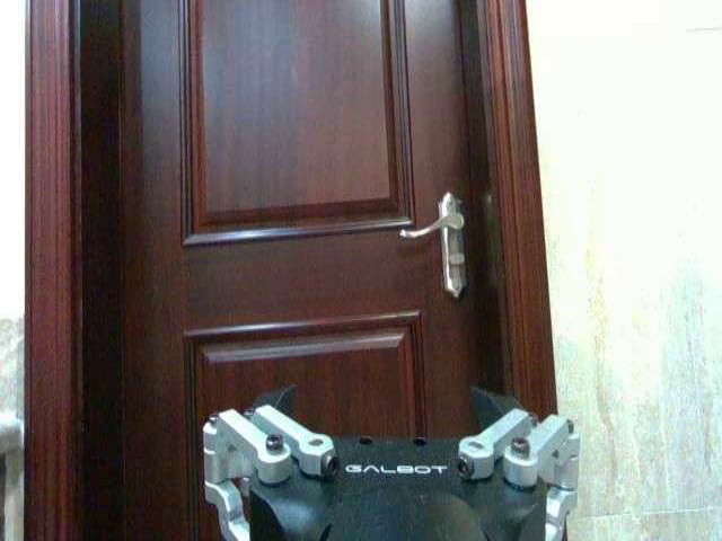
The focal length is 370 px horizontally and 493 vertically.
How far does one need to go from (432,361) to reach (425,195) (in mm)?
238

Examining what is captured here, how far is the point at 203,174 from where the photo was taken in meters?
0.704

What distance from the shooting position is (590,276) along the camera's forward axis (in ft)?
1.997

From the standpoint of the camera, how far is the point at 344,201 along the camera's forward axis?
2.326ft

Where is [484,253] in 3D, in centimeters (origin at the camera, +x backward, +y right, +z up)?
(-66.4, 21.5, 3.2)

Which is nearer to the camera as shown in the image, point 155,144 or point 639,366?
point 639,366

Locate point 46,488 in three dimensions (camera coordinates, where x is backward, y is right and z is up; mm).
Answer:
(-551, -478, -239)

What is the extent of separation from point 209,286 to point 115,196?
0.697ft

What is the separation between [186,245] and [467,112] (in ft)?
1.863

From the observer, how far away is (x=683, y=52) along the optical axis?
2.083 ft

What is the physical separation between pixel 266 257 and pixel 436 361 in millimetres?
351

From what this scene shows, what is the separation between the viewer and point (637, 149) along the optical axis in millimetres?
623

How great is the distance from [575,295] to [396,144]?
376 millimetres

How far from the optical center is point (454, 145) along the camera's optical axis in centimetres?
71.7

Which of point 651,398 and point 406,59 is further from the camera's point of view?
point 406,59

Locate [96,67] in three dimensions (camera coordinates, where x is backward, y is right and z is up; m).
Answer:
(-0.650, -0.477, 0.279)

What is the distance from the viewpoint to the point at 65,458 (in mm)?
558

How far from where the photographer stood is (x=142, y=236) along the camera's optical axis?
0.694 m

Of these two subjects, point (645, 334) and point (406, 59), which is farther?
point (406, 59)

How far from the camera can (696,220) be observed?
617 millimetres

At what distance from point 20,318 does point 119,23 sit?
0.448 meters
